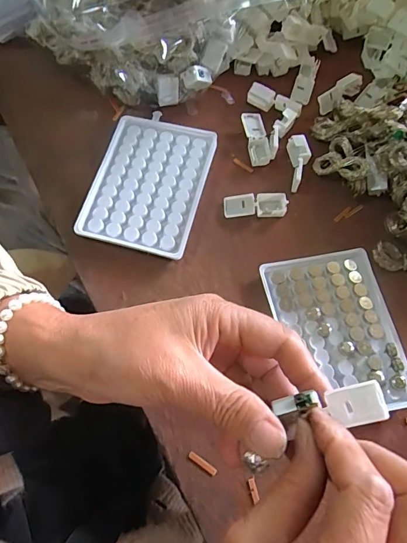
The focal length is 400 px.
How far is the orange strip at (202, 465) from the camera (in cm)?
27.9
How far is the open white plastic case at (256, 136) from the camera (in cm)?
38.5
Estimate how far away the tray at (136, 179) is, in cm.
35.8
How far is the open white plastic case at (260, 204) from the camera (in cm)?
35.5
